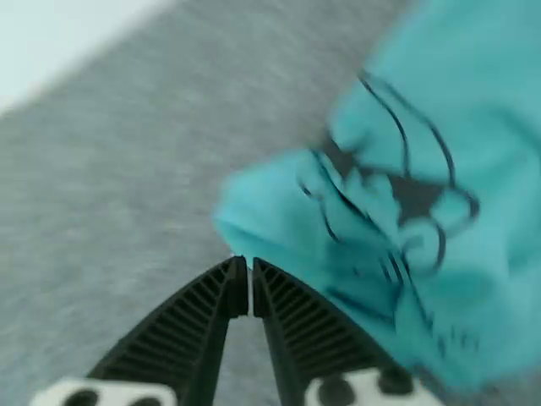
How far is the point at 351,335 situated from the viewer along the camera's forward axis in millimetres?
92

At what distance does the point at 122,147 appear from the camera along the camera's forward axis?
34.3 cm

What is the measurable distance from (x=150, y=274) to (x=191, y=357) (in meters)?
0.219

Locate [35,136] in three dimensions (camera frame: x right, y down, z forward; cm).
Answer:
(-23.0, -6.6, 37.7)

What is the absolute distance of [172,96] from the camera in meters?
0.351

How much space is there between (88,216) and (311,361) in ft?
0.954

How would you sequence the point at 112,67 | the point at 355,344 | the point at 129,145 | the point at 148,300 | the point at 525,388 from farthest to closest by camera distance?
1. the point at 112,67
2. the point at 129,145
3. the point at 148,300
4. the point at 525,388
5. the point at 355,344

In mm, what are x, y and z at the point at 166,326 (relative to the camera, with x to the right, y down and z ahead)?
(-26, 31, 96)

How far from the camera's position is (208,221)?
0.968 ft

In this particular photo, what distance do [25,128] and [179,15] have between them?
19.2 cm

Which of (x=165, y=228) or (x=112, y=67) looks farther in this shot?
(x=112, y=67)

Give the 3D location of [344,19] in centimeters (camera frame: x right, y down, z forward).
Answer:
(6.5, -16.1, 33.3)

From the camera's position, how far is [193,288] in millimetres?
113

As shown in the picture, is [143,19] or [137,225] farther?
[143,19]

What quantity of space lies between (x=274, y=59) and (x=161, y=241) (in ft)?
0.601

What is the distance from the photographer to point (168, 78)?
0.360 meters

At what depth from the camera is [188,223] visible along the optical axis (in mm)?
299

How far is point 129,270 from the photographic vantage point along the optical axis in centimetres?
29.7

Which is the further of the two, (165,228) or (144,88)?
(144,88)

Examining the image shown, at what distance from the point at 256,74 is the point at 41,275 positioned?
0.811 feet

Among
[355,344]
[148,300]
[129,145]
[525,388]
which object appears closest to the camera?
[355,344]

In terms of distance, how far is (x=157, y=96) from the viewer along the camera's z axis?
35.5 centimetres

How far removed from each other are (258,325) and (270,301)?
159 mm
